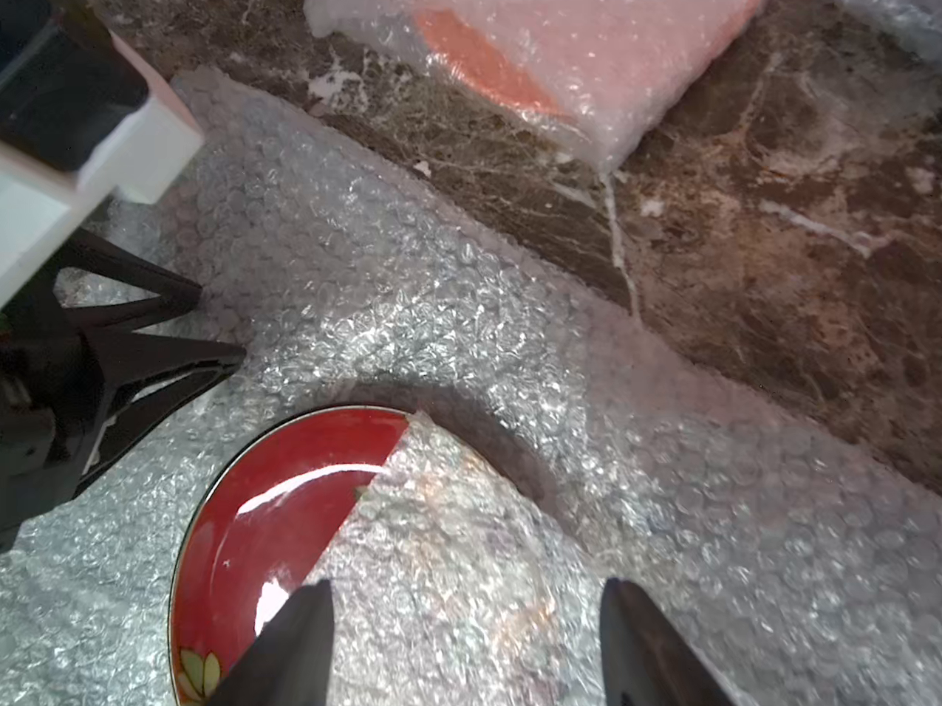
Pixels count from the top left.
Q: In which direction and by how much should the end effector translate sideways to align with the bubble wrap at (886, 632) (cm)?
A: 14.8cm right
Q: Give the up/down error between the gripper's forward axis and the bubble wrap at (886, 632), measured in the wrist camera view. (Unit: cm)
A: 7.7cm down
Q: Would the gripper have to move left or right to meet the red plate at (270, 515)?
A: left
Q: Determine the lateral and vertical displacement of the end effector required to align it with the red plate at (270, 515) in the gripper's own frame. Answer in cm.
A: 7.9cm left, then 6.9cm down
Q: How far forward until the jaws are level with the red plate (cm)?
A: around 8.9cm
